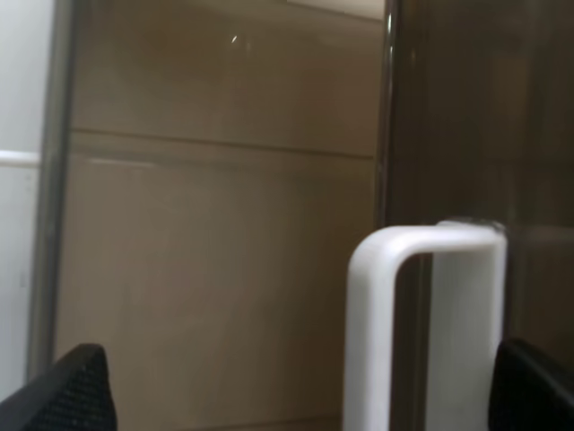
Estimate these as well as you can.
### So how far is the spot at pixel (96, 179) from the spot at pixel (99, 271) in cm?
3.9 cm

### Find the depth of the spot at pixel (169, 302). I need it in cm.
24.6 cm

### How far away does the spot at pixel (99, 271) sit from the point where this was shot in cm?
23.3 cm

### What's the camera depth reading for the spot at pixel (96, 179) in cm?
22.8 cm

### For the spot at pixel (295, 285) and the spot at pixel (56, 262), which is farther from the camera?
The spot at pixel (295, 285)

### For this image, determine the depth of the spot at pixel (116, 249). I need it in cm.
23.4 cm

